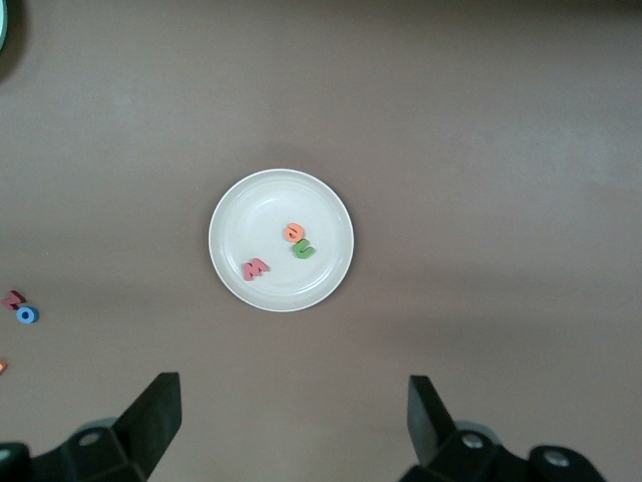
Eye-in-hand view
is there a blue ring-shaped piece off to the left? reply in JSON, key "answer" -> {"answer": "yes"}
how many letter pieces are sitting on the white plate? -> There are three letter pieces on the white plate.
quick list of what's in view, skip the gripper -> White plate, colorful letter-shaped pieces, partial teal-rimmed object
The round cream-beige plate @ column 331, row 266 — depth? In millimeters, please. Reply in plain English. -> About 552 millimetres.
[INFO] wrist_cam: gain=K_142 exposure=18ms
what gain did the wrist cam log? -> The logged gain was K_142.
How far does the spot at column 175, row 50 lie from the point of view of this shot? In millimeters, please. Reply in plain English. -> Close to 519 millimetres.
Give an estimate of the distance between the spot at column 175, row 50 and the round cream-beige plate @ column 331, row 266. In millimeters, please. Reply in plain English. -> Somewhere around 362 millimetres.
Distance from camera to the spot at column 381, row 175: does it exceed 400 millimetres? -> yep
